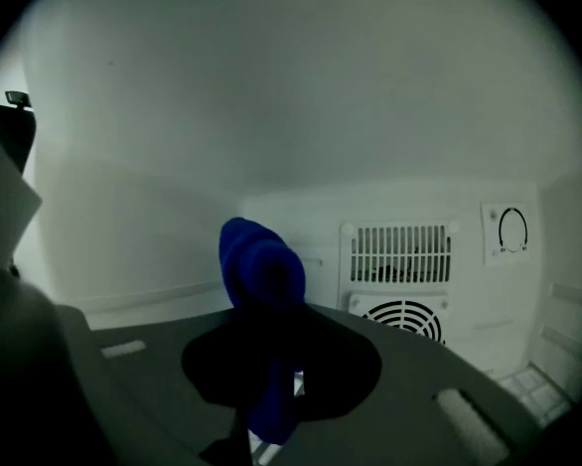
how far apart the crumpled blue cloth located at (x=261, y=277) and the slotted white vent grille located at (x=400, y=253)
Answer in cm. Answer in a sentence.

The Euclidean distance from the crumpled blue cloth located at (x=261, y=277) to the slotted white vent grille located at (x=400, y=253) measures 11.1cm.

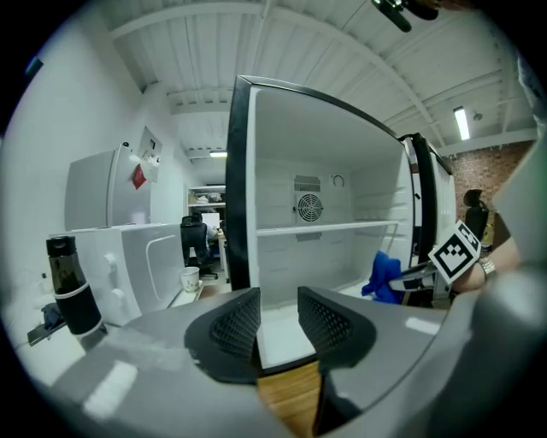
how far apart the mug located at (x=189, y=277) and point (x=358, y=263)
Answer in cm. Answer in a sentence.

The Euclidean distance from the mug located at (x=189, y=277) to point (x=358, y=263) measures 58.1cm.

